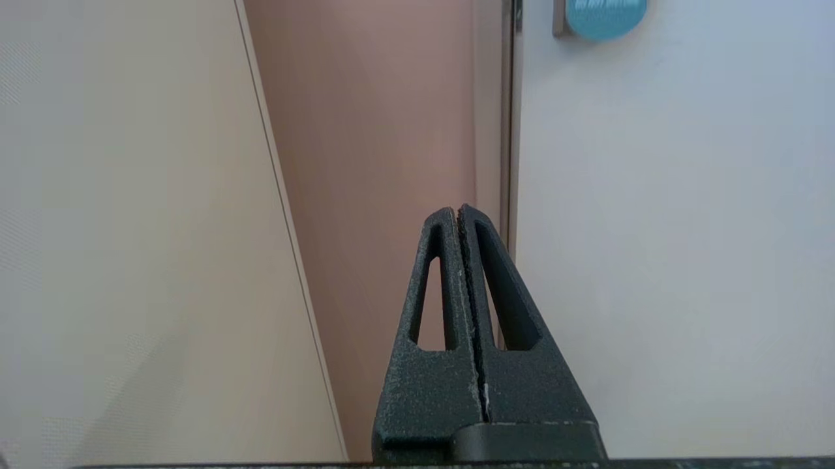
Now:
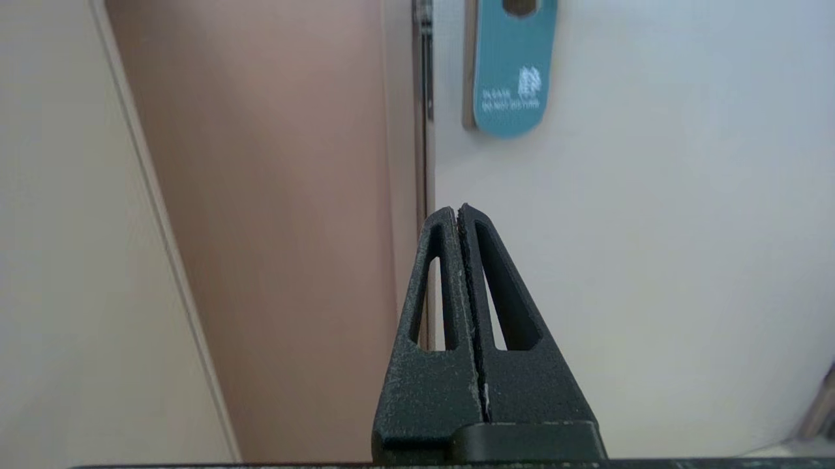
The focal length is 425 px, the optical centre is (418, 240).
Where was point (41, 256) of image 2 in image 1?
[165, 104]
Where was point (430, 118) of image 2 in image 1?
[519, 30]
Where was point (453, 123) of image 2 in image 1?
[543, 30]
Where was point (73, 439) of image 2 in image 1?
[186, 268]
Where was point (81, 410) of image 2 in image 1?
[193, 247]
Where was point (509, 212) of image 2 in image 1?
[599, 136]
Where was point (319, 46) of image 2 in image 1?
out of view
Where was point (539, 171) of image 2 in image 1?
[637, 90]
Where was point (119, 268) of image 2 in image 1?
[225, 146]
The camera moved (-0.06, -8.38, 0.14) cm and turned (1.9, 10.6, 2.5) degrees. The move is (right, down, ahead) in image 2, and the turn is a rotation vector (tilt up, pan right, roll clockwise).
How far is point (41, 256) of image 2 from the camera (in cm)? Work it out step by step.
In image 1: (165, 104)
Lens distortion: small
With the camera's turn undone = (165, 104) rotated by (-1.9, -10.6, -2.5) degrees = (41, 115)
Parallax in y = 115 - 256 = -141 px
Pixels from centre = 115 - 240 = -125 px
Depth = (focal length · move down - pixels from centre · move ahead) / parallax = (425 · (-8.38) - (-125) · 0.14) / (-141) = (-3561.5 - (-17.5)) / (-141) = -3544 / (-141) = 25.1 cm
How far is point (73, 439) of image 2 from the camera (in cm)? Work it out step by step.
In image 1: (186, 268)
Lens distortion: small
With the camera's turn undone = (186, 268) rotated by (-1.9, -10.6, -2.5) degrees = (72, 300)
Parallax in y = 300 - 439 = -139 px
Pixels from centre = 300 - 240 = 60 px
Depth = (focal length · move down - pixels from centre · move ahead) / parallax = (425 · (-8.38) - 60 · 0.14) / (-139) = (-3561.5 - 8.4) / (-139) = -3569.9 / (-139) = 25.7 cm
